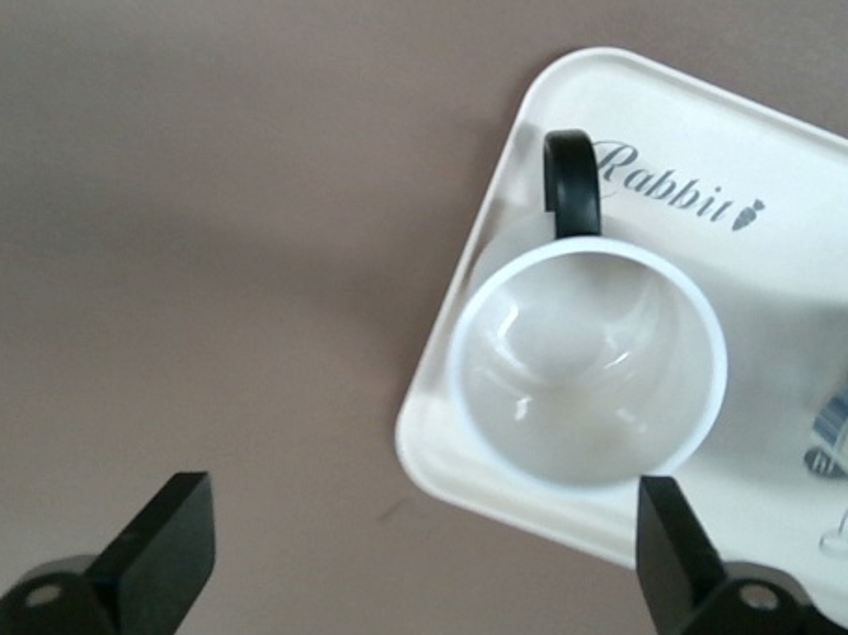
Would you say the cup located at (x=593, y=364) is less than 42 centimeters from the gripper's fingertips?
yes

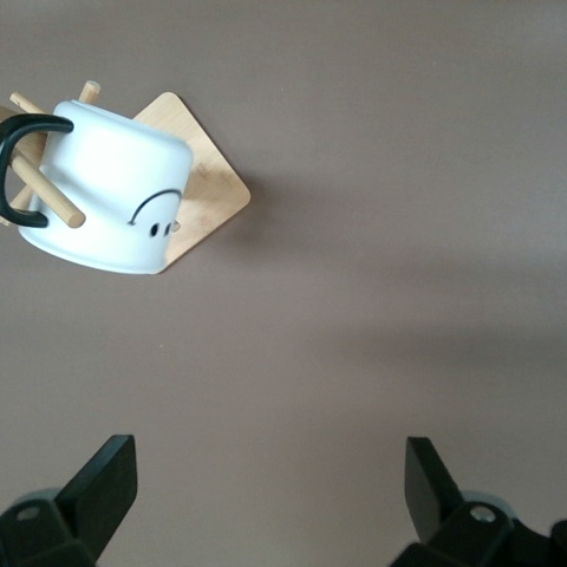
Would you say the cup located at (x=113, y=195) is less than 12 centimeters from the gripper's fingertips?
no

